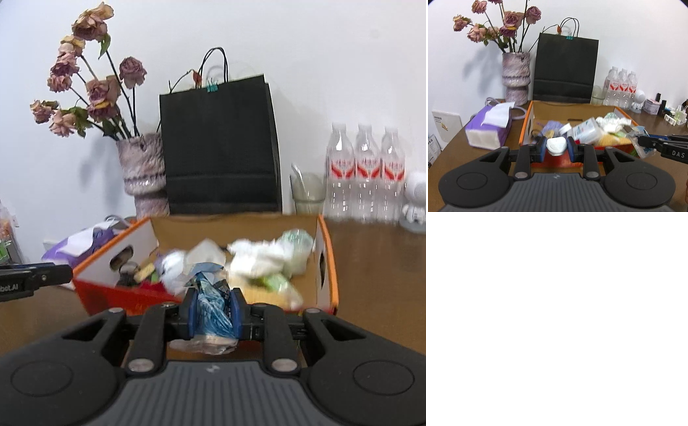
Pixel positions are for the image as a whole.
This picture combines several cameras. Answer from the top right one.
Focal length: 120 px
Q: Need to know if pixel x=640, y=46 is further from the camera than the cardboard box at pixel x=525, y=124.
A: yes
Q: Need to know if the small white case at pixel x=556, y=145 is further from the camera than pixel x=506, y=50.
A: no
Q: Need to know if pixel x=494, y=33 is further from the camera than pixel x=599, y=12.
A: no
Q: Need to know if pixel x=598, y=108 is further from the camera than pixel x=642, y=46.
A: no
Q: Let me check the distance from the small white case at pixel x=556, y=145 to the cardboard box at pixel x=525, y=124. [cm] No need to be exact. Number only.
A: 17
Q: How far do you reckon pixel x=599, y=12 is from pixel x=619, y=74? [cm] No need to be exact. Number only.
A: 36
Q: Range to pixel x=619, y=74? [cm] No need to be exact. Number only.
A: 59
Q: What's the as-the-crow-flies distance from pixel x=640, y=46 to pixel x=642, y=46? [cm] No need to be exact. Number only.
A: 2
